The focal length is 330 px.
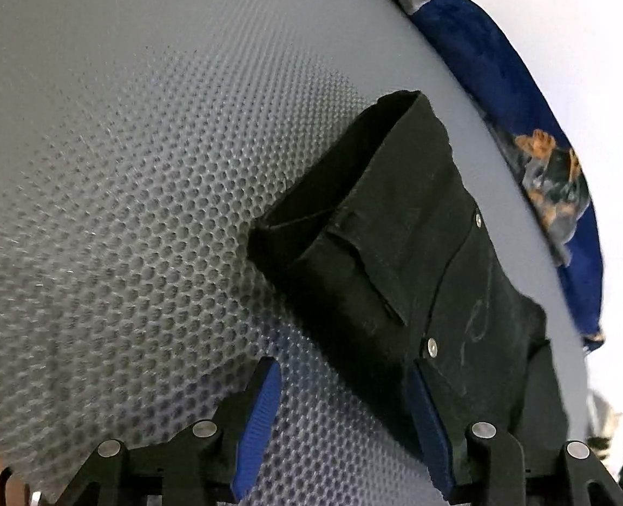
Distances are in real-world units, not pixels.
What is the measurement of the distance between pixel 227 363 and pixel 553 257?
66.2cm

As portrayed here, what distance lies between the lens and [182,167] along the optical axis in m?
0.13

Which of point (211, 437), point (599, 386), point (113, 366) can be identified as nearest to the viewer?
point (211, 437)

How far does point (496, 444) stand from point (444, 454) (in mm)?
14

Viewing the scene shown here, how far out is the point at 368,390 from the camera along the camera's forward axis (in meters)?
0.14

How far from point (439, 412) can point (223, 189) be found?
0.12m

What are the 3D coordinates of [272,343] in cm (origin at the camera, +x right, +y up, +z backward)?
(-1.7, -3.8, -13.7)

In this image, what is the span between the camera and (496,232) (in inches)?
13.35

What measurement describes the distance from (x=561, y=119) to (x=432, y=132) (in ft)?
1.60

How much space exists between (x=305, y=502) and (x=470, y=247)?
18.5 cm

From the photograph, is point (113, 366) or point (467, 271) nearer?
point (113, 366)

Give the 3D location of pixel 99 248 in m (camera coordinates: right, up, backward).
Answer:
(-0.077, 0.003, -0.104)

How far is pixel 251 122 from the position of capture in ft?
0.54

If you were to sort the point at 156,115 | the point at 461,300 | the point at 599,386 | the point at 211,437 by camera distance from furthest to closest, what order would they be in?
the point at 599,386 > the point at 461,300 > the point at 156,115 > the point at 211,437

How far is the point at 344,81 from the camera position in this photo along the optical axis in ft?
0.75

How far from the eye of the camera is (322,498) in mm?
123

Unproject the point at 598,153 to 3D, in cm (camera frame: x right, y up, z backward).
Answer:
(53.7, 20.6, -44.0)

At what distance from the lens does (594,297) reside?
536mm

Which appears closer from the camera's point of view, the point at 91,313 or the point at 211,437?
the point at 211,437

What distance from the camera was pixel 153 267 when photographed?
115 mm

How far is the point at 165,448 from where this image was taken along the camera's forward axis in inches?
2.64

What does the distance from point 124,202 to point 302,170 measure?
0.309 feet

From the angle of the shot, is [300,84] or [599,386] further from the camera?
[599,386]
